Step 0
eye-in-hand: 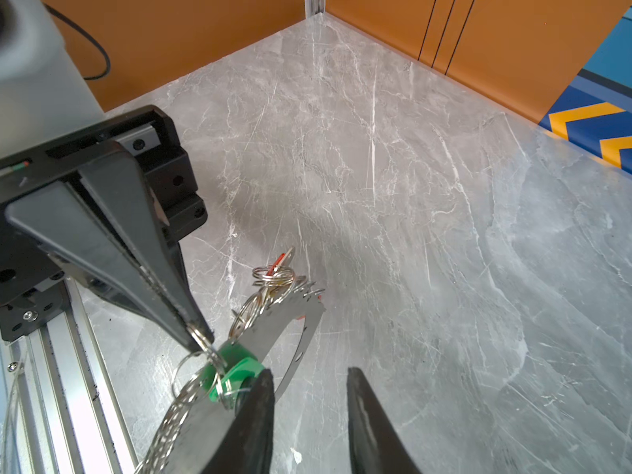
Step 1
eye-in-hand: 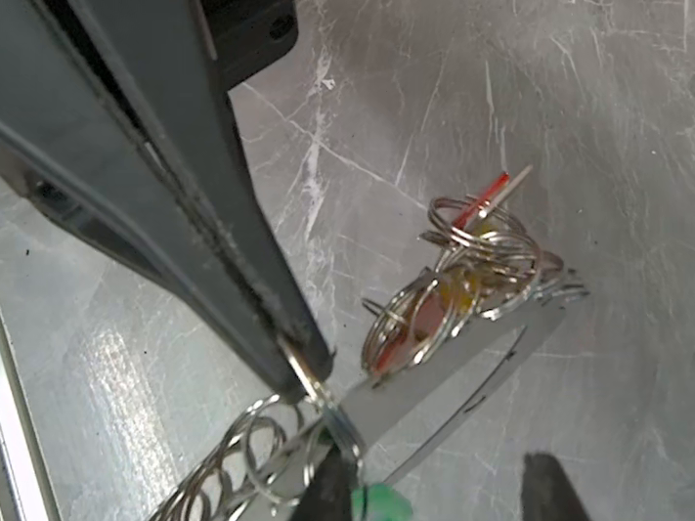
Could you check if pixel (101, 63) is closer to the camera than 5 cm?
Nope
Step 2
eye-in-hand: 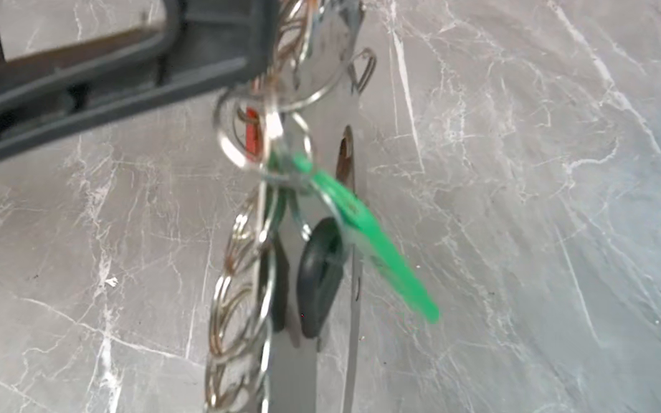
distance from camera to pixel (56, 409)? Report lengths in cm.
Approx. 23.3 cm
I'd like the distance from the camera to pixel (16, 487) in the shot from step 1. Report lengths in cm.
Approx. 34.8 cm
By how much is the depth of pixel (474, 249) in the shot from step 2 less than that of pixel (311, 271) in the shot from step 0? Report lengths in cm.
5.6 cm
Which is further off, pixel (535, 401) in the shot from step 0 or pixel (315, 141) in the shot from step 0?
Pixel (315, 141) in the shot from step 0
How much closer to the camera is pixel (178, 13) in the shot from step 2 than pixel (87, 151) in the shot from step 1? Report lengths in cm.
3.6 cm
